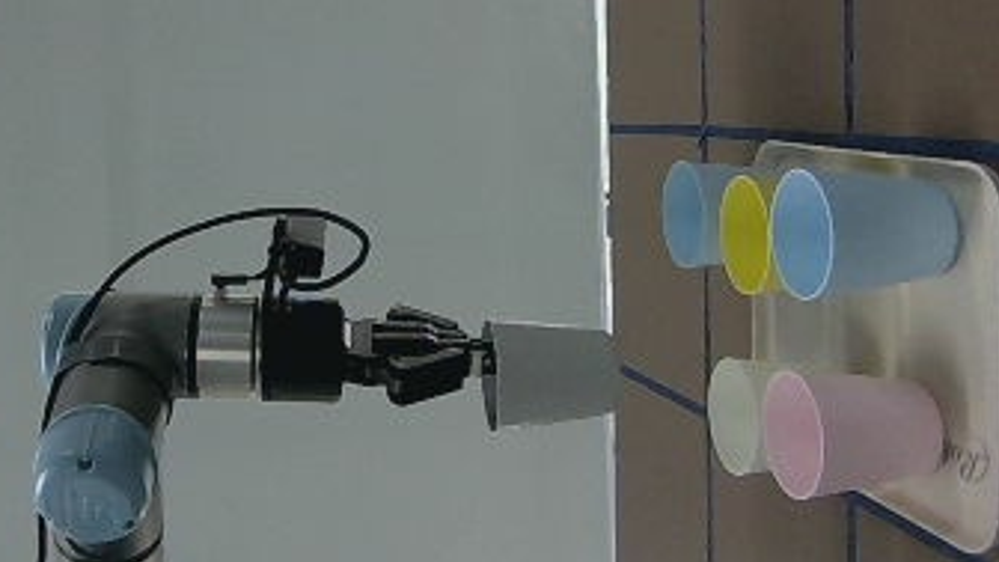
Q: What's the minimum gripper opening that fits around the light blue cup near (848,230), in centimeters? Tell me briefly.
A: Best guess: 6.7 cm.
